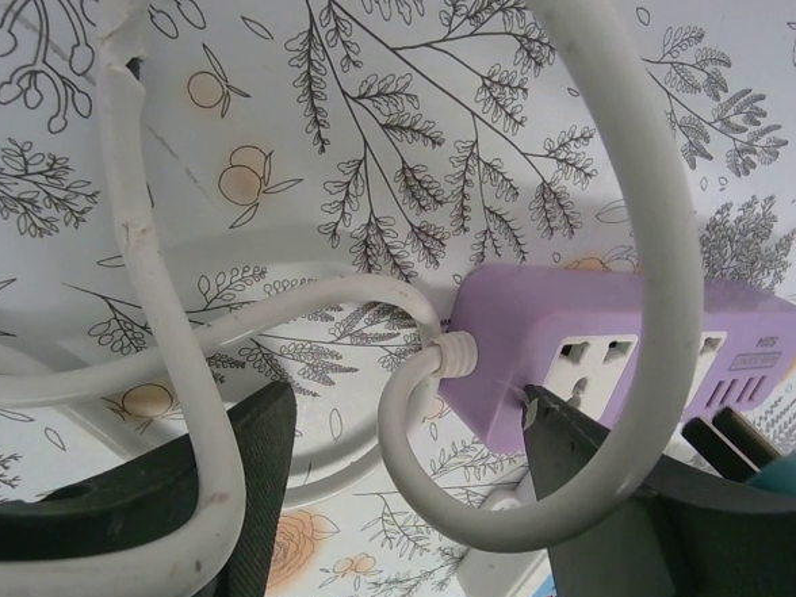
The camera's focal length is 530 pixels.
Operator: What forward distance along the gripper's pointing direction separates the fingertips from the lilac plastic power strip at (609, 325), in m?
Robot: Close to 0.018 m.
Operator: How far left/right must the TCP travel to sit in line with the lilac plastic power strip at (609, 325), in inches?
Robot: Estimate: 2.3 in to the right.
